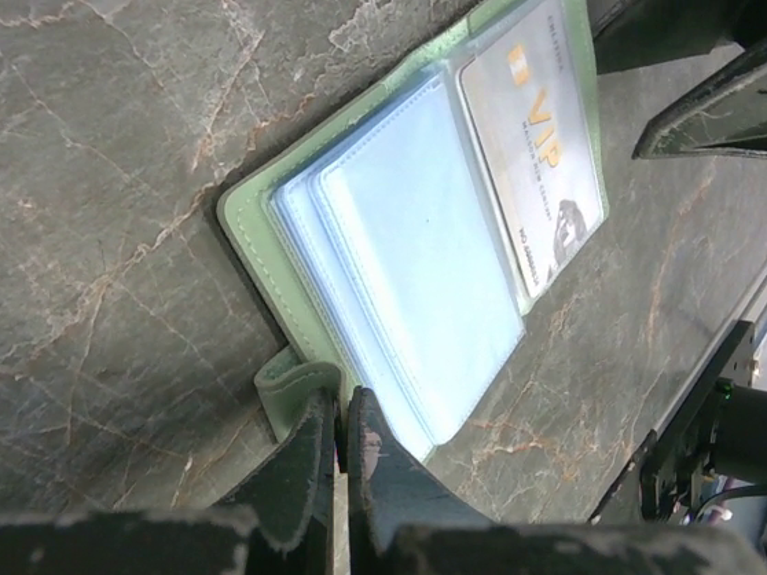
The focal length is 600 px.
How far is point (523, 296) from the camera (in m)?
0.208
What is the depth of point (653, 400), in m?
0.347
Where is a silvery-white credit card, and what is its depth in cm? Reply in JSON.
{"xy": [517, 81], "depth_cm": 18.4}
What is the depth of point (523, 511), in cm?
25.3
